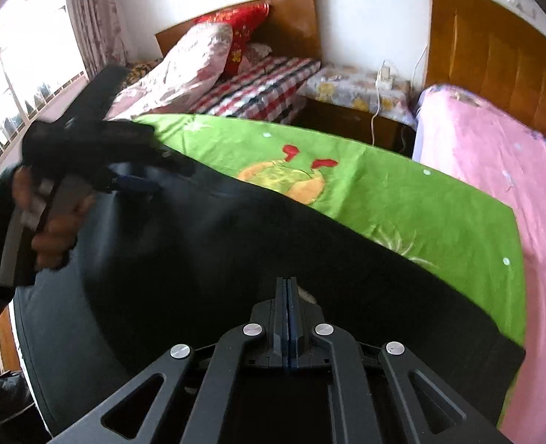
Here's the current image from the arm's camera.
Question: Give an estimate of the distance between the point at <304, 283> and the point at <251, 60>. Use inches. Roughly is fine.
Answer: roughly 53in

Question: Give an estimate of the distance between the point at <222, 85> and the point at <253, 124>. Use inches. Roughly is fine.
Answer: roughly 33in

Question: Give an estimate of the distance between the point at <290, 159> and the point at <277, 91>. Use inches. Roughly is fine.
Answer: roughly 30in

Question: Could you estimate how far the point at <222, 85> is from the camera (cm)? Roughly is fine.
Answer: I'd estimate 97cm.

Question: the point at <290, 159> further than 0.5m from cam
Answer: Nope

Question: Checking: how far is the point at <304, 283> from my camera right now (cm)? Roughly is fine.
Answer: It's roughly 17cm from the lens.

